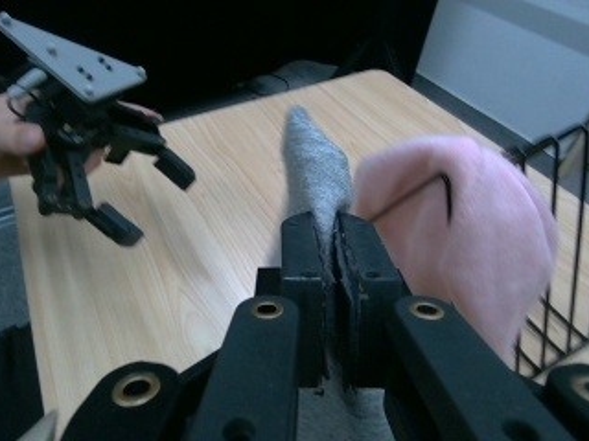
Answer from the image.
<question>how much deeper in the frame is point (569, 186) than point (2, 327)
[cm] A rough figure will do.</question>
<answer>37 cm.</answer>
<question>Is point (470, 212) nearer the camera than point (153, 351) is? (Y/N)</question>
<answer>Y.</answer>
<question>Am I right that point (573, 30) is closer to the camera than point (43, 368), or not? (Y/N)</question>
<answer>N.</answer>
<question>Distance of point (481, 294) from the lens? [cm] A rough figure will do.</question>
<answer>23 cm.</answer>
<question>I'd like to know the distance between point (573, 30) and point (569, 186). [cm] A rough figure will do.</question>
<answer>51 cm.</answer>
<question>How far is point (153, 351) to point (470, 212)? [cm] A rough figure will do.</question>
<answer>27 cm.</answer>
